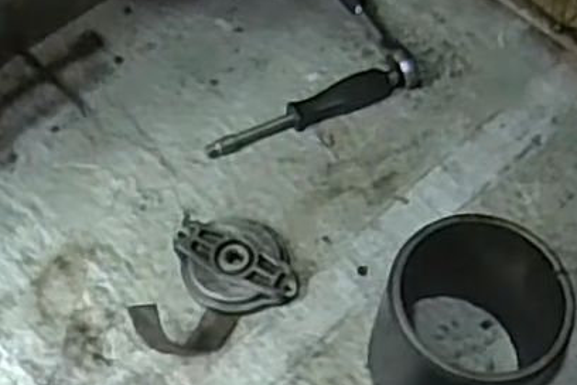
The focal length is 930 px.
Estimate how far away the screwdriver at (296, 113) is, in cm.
73.0
